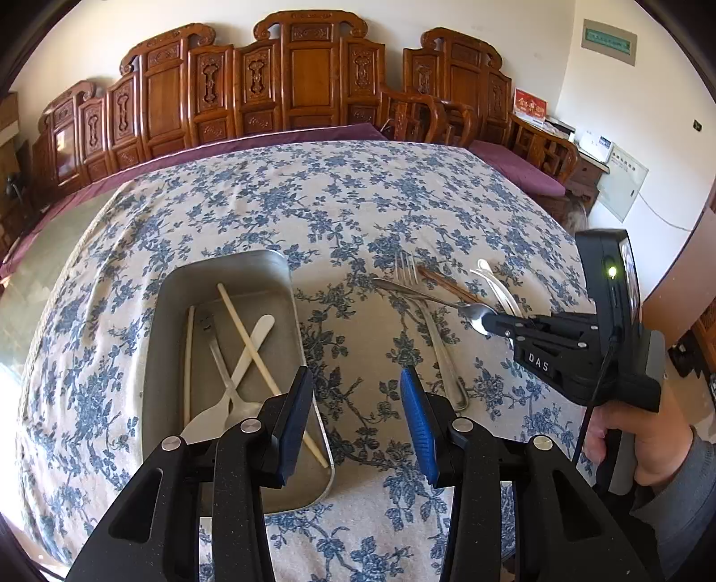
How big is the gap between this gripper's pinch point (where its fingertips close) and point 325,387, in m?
0.095

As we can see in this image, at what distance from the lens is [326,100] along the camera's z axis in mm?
1001

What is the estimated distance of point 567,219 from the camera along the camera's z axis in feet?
4.250

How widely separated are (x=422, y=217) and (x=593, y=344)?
30.9 cm

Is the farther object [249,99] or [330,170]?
[249,99]

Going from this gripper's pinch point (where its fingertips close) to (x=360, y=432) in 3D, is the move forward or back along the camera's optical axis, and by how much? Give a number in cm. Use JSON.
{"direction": "forward", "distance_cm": 6.3}

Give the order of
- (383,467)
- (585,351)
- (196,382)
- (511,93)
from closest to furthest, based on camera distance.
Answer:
1. (585,351)
2. (383,467)
3. (196,382)
4. (511,93)

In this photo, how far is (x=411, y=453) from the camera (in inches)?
7.25

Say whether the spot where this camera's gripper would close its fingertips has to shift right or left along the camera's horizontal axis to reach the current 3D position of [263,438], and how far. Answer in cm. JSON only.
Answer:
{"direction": "left", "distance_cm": 2.9}

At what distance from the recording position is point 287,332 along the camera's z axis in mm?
243

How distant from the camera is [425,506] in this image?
156 millimetres

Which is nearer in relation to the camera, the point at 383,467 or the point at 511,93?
the point at 383,467

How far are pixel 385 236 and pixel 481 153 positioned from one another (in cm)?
96.9

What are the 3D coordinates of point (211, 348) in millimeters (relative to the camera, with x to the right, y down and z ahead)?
(-133, 40, 223)

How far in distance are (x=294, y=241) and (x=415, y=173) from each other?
322 mm

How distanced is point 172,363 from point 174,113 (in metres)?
1.316

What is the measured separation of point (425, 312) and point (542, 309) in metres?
0.166

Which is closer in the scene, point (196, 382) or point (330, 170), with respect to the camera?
point (196, 382)

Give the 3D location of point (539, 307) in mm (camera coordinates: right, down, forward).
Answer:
(227, 4, 292)

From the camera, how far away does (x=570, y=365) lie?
0.126 meters

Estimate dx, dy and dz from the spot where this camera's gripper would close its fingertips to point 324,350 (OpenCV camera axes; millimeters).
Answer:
(-29, 5, 107)

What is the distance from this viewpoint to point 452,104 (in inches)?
28.84

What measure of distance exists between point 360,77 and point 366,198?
1.046m

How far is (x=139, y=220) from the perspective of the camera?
355 mm

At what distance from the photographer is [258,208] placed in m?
0.379

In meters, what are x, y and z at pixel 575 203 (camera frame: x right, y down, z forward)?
(1.357, -0.633, 1.225)

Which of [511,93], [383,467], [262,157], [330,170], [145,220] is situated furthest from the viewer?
[511,93]
